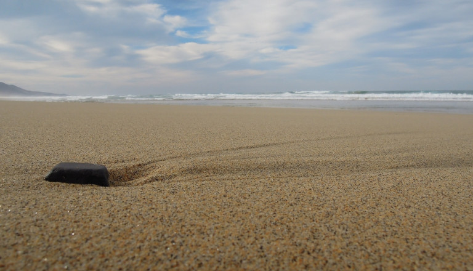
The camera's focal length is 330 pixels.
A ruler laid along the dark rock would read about 5 cm.
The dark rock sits 28 cm from the camera.
